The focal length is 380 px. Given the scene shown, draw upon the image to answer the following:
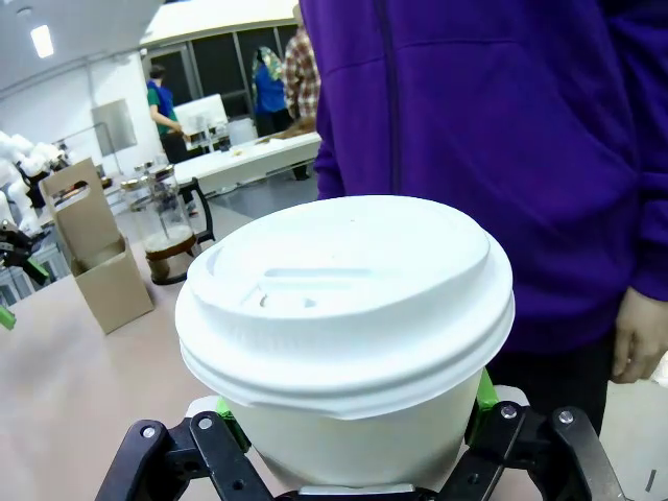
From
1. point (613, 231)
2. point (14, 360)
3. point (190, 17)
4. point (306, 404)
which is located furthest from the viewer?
point (190, 17)

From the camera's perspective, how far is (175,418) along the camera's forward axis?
0.29 m

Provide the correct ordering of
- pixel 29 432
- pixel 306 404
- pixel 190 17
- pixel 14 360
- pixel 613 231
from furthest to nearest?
pixel 190 17 → pixel 14 360 → pixel 29 432 → pixel 613 231 → pixel 306 404

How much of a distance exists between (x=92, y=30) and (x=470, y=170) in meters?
5.10

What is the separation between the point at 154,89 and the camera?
362.7 centimetres

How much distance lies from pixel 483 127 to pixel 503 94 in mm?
29

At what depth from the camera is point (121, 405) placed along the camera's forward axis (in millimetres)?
316

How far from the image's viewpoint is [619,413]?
96.5 cm

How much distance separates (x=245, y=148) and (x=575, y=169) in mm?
1727

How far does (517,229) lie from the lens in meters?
0.25

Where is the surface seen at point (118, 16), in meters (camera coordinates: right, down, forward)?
(-2.498, -2.807, 3.262)

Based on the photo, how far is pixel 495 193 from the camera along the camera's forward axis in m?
0.26

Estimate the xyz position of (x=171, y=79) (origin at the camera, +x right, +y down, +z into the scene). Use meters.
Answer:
(-2.684, -2.952, 5.445)

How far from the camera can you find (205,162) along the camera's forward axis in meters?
1.68

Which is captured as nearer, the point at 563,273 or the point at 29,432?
the point at 563,273

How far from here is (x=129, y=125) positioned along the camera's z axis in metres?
5.33

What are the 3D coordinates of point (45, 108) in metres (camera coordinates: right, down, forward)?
(-4.457, -2.320, 4.333)

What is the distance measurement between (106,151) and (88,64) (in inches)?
60.21

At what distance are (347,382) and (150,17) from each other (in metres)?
5.41

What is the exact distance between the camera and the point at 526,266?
261 millimetres

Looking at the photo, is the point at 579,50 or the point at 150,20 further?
the point at 150,20

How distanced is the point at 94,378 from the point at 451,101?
1.484 feet

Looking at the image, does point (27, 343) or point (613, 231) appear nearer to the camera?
point (613, 231)
